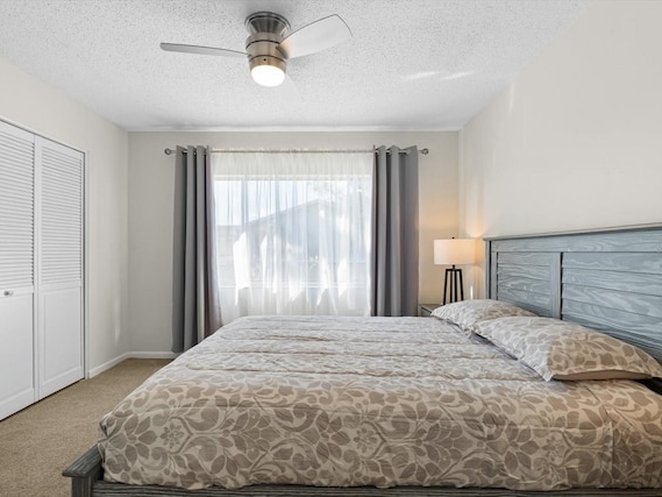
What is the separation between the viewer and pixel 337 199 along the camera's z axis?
14.2 ft

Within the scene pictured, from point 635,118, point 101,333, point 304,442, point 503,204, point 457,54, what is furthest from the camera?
point 101,333

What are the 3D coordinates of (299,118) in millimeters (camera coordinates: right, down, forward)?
(-317, -1308, 4010)

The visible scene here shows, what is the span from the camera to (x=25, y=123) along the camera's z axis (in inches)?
118

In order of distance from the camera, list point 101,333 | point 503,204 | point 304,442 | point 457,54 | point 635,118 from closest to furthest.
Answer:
1. point 304,442
2. point 635,118
3. point 457,54
4. point 503,204
5. point 101,333

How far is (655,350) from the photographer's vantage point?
1.64 m

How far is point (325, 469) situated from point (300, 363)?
52 cm

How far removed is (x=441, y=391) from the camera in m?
1.52

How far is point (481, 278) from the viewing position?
3.72 metres

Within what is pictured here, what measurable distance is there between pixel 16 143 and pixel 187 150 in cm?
155

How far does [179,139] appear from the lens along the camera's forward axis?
14.4 ft

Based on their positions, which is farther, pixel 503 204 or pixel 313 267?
pixel 313 267

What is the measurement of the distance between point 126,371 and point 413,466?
3479 mm

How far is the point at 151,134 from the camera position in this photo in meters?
4.41

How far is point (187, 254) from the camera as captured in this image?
13.7ft

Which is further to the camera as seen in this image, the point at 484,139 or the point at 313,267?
the point at 313,267

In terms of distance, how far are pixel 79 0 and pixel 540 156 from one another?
2906 mm

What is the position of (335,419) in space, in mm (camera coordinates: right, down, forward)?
(16, 615, 1436)

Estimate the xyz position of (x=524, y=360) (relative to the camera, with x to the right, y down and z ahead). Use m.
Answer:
(0.84, 0.49, 1.75)

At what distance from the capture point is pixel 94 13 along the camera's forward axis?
2246mm

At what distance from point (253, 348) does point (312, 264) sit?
2.24m

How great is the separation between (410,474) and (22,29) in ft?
10.5
